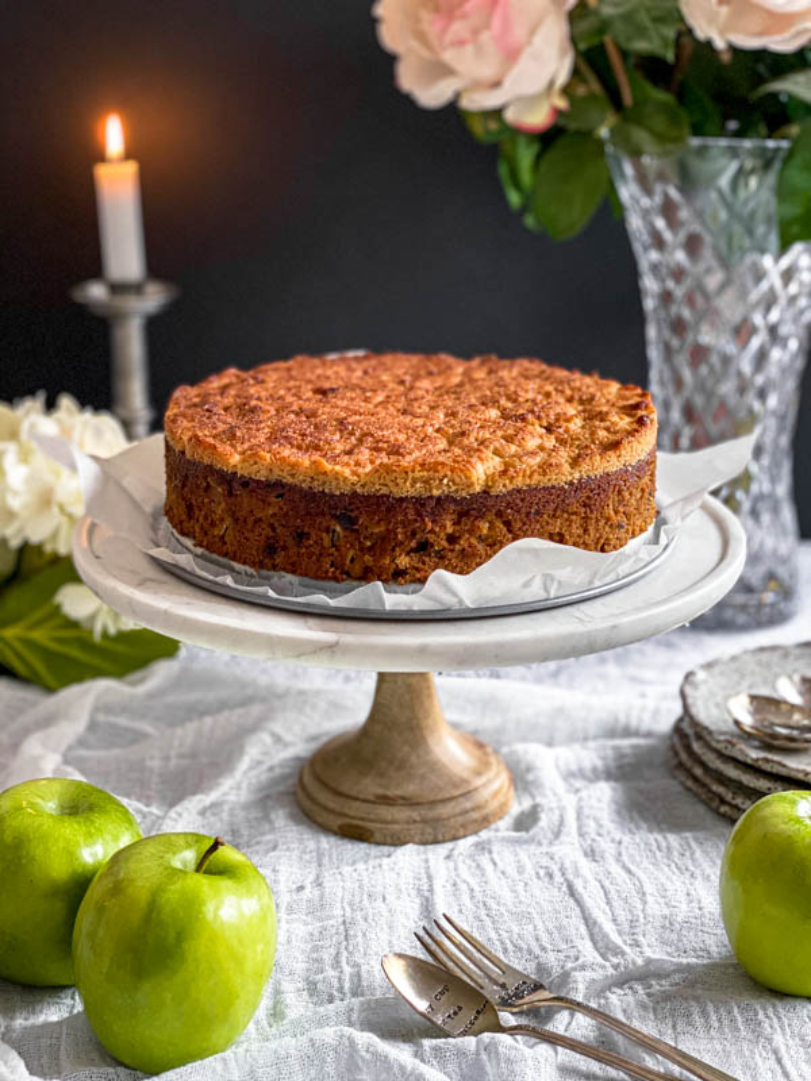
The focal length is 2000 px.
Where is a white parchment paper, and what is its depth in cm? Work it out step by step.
Pixel: (487, 587)
Edge pixels: (87, 511), (665, 543)
Size in the image = sqrt((665 - 87)**2 + (543 - 511)**2) = 579 px
Physical size ~ 25.7 cm
Distance from the camera = focal length * physical size / size in the image = 2000 * 25.7 / 579 = 88.8 cm
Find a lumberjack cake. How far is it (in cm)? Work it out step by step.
Pixel: (404, 462)
Edge pixels: (169, 470), (652, 458)
Size in the image = sqrt((652 - 169)**2 + (470 - 458)**2) = 483 px
Physical size ~ 21.2 cm
Distance from the camera = focal length * physical size / size in the image = 2000 * 21.2 / 483 = 87.8 cm
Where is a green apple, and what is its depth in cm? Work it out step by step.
Pixel: (173, 950)
Edge pixels: (141, 1069), (203, 837)
Size in the image = sqrt((203 - 141)**2 + (1069 - 837)**2) = 240 px
Physical size ~ 9.3 cm
Distance from the camera = focal length * physical size / size in the image = 2000 * 9.3 / 240 = 77.5 cm
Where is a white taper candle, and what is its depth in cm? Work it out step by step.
Pixel: (119, 211)
Edge pixels: (112, 114), (126, 284)
Size in the image = sqrt((126 - 112)**2 + (284 - 114)**2) = 171 px
Physical size ~ 10.5 cm
Distance from the camera = focal length * physical size / size in the image = 2000 * 10.5 / 171 = 122.8 cm
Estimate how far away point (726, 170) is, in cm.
111.7
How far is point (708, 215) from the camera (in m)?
1.14
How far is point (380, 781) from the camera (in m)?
0.97
